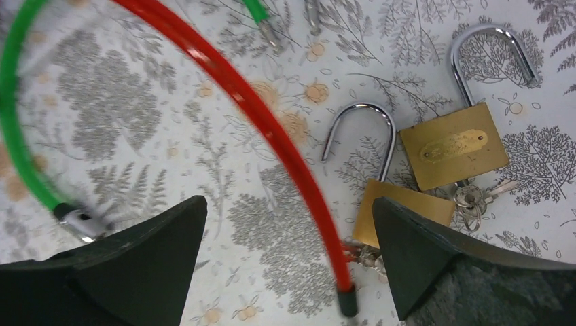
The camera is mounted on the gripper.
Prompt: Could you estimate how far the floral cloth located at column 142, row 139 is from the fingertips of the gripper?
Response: 8.1 in

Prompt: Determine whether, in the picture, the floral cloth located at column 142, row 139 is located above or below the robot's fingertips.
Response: above

